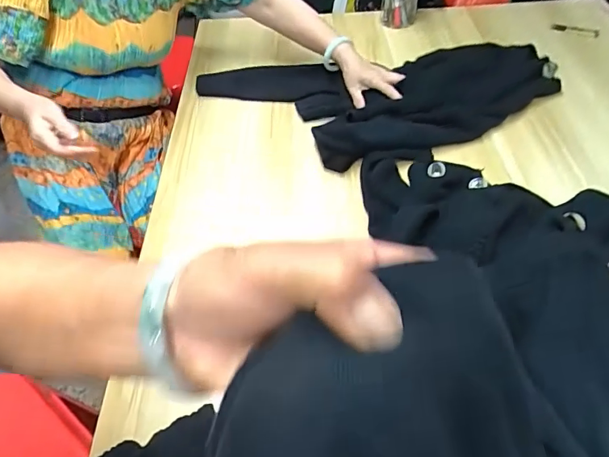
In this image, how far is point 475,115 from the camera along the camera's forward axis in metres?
0.791

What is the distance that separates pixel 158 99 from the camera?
3.333 ft

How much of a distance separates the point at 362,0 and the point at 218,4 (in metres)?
0.475

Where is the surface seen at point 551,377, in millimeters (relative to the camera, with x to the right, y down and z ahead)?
(218, 131, 403)

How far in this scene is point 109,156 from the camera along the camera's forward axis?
36.90 inches

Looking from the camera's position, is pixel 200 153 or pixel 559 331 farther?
pixel 200 153

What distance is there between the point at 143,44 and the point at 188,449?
711 millimetres

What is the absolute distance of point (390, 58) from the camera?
109.3 centimetres

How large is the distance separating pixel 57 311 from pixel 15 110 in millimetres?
592

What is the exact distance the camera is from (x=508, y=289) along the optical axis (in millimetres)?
464

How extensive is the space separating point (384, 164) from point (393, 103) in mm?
143

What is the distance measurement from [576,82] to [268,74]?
0.765 meters

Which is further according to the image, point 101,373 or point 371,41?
point 371,41

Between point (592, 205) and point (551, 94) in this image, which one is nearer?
point (592, 205)

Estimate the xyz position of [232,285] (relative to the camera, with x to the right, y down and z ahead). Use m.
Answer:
(-0.027, 0.021, 0.170)

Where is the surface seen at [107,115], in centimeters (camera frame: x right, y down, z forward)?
(-40.2, -22.9, 92.6)

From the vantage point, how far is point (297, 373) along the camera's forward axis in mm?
153

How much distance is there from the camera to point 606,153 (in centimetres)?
108.5

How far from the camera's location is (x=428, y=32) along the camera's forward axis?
3.612 ft

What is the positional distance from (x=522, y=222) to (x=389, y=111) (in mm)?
349

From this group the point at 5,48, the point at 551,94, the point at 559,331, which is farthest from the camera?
the point at 551,94

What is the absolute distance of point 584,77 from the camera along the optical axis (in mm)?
1102

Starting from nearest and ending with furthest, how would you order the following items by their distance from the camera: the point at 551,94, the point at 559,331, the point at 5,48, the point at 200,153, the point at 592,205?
the point at 559,331 → the point at 592,205 → the point at 5,48 → the point at 551,94 → the point at 200,153
